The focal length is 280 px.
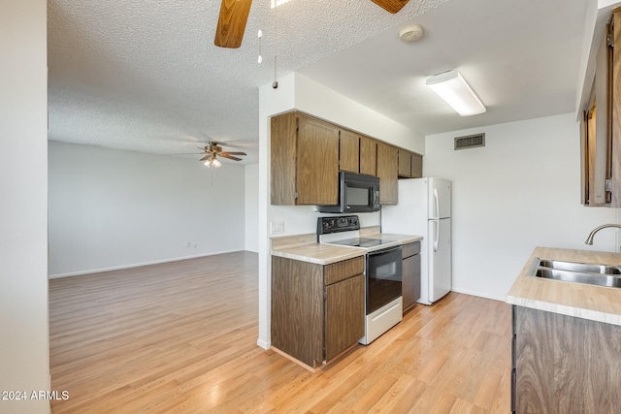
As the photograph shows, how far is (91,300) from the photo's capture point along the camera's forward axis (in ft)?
13.1

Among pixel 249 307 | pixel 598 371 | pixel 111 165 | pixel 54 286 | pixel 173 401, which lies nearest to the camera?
pixel 598 371

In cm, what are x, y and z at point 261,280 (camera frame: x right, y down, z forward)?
(-47, 71, 268)

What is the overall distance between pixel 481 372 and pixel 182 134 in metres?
4.83

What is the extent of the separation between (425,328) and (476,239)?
172 centimetres

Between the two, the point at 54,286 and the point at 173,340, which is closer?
the point at 173,340

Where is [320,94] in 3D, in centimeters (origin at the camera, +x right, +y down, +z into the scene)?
(10, -107, 265)

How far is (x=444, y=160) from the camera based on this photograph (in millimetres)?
4312

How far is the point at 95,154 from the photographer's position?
552 cm

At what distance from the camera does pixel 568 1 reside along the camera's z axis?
1.54 m

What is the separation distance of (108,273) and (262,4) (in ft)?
19.3

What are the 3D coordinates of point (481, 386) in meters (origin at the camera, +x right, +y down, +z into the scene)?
(1.25, 1.31, 2.04)

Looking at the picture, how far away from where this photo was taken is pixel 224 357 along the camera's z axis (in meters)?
2.48

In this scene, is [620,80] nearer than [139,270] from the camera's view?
Yes

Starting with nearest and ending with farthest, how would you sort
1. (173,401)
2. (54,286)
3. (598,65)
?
(598,65), (173,401), (54,286)

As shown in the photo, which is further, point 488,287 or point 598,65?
point 488,287

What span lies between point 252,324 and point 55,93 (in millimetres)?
3169

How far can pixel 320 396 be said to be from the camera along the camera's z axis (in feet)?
6.40

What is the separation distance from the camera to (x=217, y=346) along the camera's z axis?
2672mm

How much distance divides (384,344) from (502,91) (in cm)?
273

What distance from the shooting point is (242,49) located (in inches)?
80.2

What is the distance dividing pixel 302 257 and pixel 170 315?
2182mm

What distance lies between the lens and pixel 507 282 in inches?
147
